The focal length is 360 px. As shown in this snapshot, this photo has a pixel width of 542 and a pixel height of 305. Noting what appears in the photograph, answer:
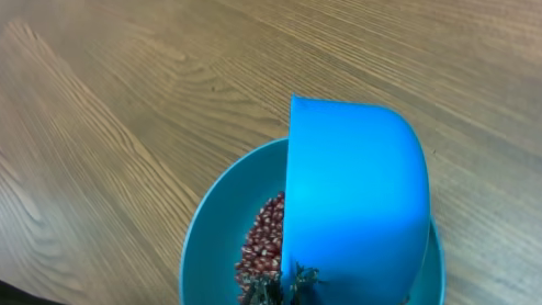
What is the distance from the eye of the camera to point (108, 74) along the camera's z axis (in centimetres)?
54.1

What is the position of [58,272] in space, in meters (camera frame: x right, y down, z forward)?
(-0.251, 0.142, 0.429)

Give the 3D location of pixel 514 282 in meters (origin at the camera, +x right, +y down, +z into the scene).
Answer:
(0.176, 0.094, 0.243)

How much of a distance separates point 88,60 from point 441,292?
23.22 inches

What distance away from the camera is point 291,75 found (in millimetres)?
398

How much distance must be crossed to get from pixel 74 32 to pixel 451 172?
0.63 metres

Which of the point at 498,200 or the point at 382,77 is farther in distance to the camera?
the point at 382,77

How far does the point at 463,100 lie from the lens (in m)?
0.31

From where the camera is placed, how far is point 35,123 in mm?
572

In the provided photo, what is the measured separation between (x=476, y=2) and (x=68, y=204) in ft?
1.72

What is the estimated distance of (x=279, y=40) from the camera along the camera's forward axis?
427 mm

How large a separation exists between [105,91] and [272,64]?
0.865 feet

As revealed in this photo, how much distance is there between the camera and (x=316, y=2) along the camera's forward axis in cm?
42.6

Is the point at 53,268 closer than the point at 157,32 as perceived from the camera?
Yes

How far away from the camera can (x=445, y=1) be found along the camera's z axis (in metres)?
0.35

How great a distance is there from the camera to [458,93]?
12.31 inches

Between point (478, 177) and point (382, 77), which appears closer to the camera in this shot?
point (478, 177)

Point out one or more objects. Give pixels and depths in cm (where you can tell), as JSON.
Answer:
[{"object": "bowl", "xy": [195, 256], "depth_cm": 25.0}, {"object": "scoop", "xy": [356, 199]}]
